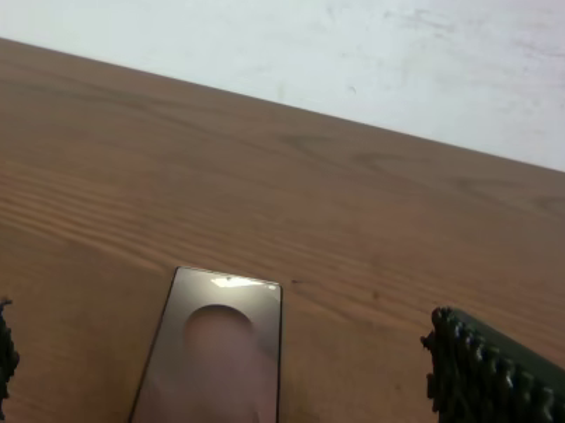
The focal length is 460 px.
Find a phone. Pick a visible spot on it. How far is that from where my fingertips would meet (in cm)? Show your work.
Where the fingertips would meet: pixel (229, 333), depth ≈ 9.5 cm
Phone: pixel (209, 381), depth ≈ 26.4 cm
Ahead = object depth - fingertip depth = 26.4 - 9.5 = 16.9 cm
Right of the fingertips ≈ -1.3 cm
Down from the fingertips ≈ 8.8 cm
Total distance = √(ahead² + right² + down²) = √(16.9² + (-1.3)² + 8.8²) = 19.1 cm
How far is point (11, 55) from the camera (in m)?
0.618
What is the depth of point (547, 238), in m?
0.453
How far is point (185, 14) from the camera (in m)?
0.592
